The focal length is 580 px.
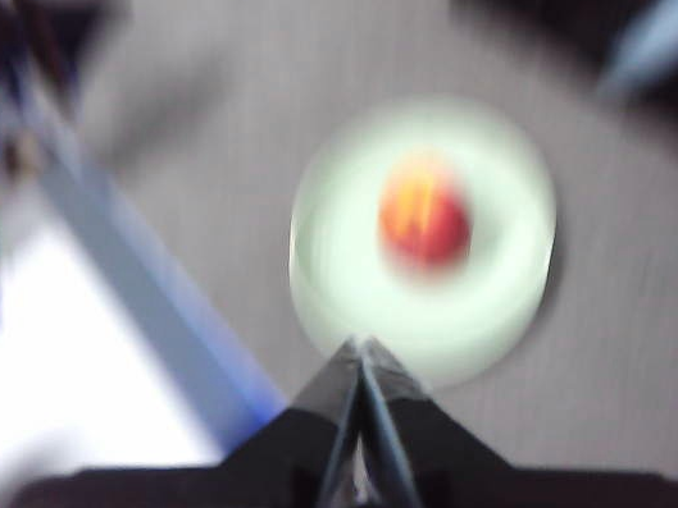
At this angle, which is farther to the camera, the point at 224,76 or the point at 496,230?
the point at 224,76

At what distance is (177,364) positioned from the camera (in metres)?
0.46

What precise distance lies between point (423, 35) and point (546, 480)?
1.854 ft

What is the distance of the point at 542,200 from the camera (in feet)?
1.42

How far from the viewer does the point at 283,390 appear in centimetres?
43.2

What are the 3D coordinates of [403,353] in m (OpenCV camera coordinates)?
(0.047, 0.073, 0.422)

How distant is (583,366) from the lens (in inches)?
15.54

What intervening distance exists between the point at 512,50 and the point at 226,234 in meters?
0.31

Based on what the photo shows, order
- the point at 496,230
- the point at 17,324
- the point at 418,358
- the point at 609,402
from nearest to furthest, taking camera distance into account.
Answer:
the point at 609,402, the point at 418,358, the point at 496,230, the point at 17,324

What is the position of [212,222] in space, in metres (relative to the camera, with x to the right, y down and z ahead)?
(-0.112, -0.028, 0.514)

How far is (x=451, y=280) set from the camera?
0.44 metres

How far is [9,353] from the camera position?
0.49 m

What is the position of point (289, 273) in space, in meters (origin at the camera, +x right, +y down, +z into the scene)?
(-0.041, 0.016, 0.476)

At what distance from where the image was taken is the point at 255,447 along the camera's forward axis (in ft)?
0.28

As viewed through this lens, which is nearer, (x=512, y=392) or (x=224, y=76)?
(x=512, y=392)

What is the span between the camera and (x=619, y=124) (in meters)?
0.47

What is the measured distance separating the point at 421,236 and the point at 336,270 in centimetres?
9.7

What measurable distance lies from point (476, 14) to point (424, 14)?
0.05 metres

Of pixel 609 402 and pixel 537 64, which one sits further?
pixel 537 64

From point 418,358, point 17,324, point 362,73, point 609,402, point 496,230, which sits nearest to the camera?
point 609,402

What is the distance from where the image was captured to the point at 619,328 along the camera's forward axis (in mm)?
401

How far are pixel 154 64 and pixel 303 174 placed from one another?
233 mm

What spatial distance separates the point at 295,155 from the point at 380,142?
79 mm
